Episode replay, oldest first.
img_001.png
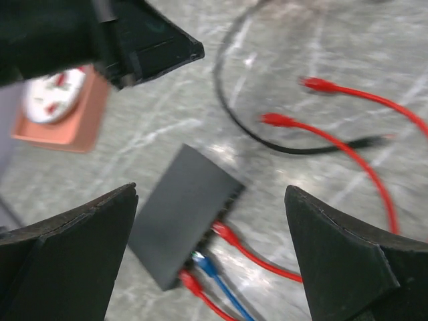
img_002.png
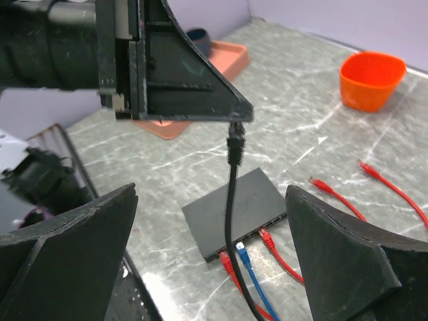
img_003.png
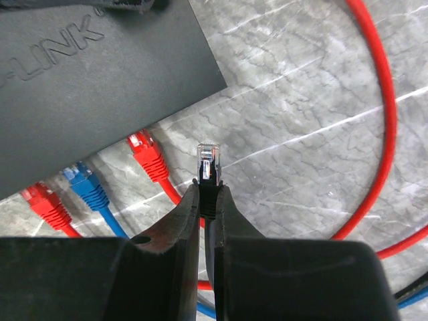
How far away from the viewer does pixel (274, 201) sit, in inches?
7.3 inches
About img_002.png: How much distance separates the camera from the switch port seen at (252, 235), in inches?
16.5 inches
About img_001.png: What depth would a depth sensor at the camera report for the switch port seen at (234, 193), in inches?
12.3 inches
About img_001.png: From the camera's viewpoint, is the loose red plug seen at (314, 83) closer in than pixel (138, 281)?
yes
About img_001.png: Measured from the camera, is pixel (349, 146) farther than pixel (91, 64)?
yes
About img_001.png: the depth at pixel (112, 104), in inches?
19.2 inches
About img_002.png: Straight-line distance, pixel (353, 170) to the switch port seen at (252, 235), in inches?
8.6 inches
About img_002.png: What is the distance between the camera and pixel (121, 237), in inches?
5.0 inches
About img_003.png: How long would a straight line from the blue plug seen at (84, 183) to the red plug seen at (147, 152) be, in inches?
1.7 inches
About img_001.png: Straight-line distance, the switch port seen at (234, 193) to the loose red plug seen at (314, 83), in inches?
6.4 inches
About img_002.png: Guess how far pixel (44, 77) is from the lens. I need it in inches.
6.7 inches
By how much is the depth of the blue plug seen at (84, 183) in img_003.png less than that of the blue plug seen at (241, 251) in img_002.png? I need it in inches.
9.7 inches
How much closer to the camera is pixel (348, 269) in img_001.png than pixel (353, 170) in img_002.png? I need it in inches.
15.4 inches
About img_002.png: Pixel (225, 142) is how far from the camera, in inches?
22.3 inches
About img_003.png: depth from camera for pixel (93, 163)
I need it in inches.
6.5 inches
